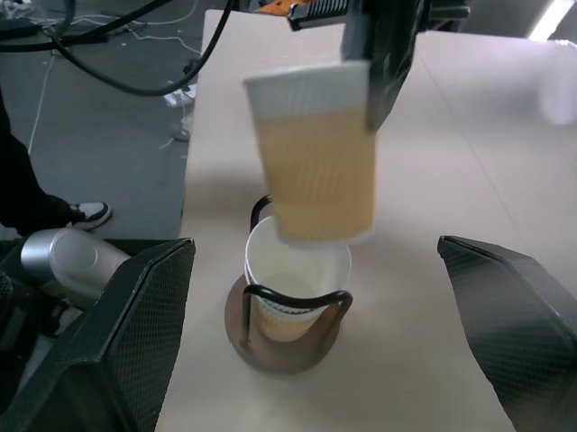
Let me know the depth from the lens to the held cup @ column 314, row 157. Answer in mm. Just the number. 178
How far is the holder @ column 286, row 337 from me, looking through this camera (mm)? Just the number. 297
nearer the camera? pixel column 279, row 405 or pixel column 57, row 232 pixel column 279, row 405
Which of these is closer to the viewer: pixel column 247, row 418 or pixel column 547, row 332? pixel column 547, row 332
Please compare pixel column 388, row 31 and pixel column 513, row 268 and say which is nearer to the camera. pixel column 513, row 268
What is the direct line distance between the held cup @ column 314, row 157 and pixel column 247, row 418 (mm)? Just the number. 215
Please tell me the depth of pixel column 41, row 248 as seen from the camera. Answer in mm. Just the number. 418
